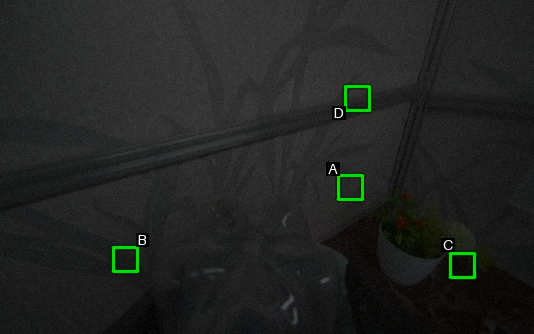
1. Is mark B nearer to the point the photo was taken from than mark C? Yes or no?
Yes.
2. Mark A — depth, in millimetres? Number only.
607
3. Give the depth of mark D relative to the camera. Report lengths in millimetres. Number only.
458
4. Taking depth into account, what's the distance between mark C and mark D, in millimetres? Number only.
496
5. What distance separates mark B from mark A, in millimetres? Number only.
600
